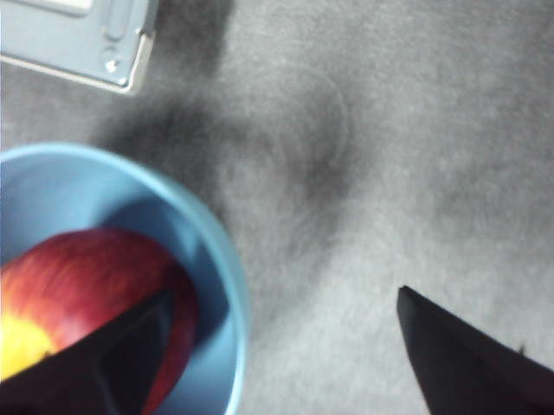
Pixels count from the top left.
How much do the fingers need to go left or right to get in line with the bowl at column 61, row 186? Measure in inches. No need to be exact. 3 in left
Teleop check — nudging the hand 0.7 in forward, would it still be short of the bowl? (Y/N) Y
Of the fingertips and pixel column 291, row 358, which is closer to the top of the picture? the fingertips
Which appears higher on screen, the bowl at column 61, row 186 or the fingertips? the bowl at column 61, row 186
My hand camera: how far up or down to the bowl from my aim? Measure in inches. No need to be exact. 1 in up
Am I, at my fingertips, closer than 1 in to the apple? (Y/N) N
